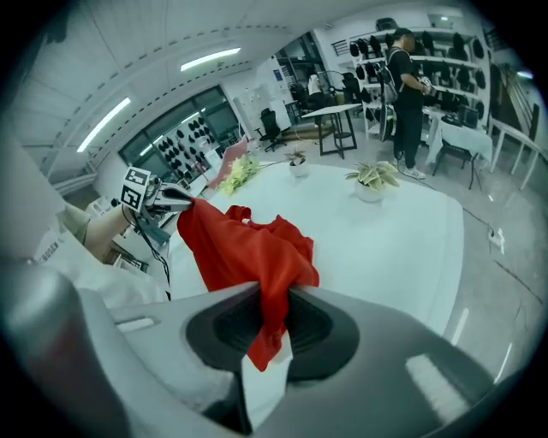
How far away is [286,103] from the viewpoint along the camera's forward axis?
3.70 meters

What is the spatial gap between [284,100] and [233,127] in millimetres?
2125

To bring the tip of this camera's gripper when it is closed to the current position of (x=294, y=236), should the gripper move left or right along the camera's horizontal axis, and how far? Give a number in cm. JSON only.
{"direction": "right", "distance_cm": 4.4}

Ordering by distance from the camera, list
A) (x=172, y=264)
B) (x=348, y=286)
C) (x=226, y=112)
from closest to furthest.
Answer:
(x=348, y=286) → (x=172, y=264) → (x=226, y=112)

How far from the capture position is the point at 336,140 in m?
2.27

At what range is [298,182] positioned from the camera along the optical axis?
1.244 ft

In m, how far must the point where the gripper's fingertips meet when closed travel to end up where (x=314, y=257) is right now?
0.13

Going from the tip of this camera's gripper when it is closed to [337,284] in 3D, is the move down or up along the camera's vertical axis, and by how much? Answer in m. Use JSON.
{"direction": "down", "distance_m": 0.043}

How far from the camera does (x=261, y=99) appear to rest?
306.5 centimetres

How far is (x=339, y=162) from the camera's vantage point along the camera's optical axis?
1.82 meters

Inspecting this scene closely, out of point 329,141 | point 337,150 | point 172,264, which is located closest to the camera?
point 172,264

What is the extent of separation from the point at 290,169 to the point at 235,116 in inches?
182.30

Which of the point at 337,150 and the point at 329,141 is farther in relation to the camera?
the point at 329,141

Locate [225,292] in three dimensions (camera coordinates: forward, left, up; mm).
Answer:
(76, 32, -49)

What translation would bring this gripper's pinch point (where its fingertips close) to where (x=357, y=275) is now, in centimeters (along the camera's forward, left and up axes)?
(5.5, -13.0, -2.9)

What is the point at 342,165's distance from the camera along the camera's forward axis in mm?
1748

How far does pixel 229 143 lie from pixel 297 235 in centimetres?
456.7

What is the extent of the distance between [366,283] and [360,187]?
0.563 ft

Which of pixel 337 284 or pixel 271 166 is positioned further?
pixel 271 166

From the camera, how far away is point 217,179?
5.161 feet

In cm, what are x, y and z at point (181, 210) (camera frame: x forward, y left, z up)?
(30.2, 24.4, 2.4)

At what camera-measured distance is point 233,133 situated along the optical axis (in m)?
3.66

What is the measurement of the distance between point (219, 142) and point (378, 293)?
15.292 ft

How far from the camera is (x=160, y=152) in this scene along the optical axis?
8.973ft

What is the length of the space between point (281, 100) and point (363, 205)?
494.5 cm

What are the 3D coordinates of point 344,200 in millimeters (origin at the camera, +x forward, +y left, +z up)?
(261, -157, 41)

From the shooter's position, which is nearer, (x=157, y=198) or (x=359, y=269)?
(x=359, y=269)
